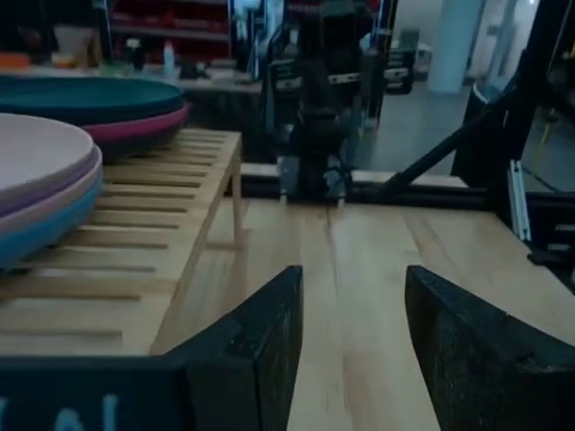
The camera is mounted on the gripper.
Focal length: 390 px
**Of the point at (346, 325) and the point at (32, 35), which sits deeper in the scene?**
point at (32, 35)

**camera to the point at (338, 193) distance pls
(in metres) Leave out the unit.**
0.714

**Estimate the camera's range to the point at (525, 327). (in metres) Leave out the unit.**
0.066

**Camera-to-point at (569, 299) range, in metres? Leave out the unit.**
0.487

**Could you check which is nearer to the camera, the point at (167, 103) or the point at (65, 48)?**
point at (167, 103)

